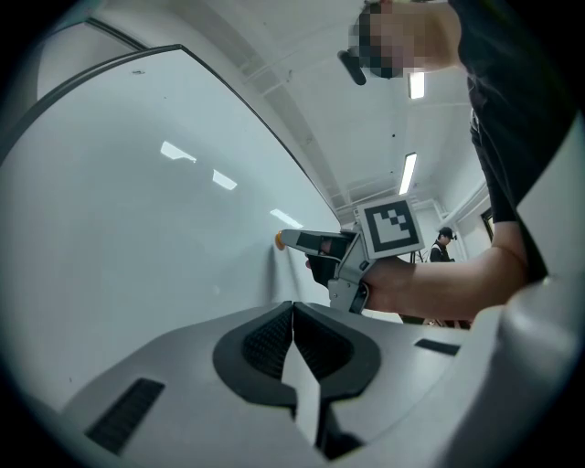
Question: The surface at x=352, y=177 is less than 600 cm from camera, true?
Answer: yes

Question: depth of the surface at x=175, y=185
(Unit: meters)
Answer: 0.116 m

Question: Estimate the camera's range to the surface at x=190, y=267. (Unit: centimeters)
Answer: 11.4 cm

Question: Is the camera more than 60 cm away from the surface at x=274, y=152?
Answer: no

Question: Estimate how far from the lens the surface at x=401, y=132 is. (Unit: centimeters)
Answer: 176.3 cm

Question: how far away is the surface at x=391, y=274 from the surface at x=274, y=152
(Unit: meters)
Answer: 0.392 m

